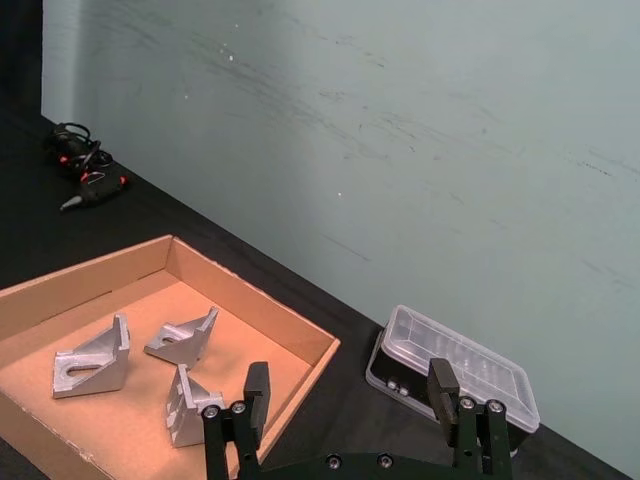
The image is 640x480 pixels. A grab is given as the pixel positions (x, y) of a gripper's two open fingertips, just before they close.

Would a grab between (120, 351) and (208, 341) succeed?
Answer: No

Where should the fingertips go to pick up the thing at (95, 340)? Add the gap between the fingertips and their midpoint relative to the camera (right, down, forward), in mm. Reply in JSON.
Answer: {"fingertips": [[96, 412], [103, 324]], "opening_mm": 78, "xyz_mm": [-149, 84, 266]}

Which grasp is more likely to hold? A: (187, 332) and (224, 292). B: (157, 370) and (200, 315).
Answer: B

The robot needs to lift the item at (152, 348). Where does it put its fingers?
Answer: [[187, 377], [195, 312]]

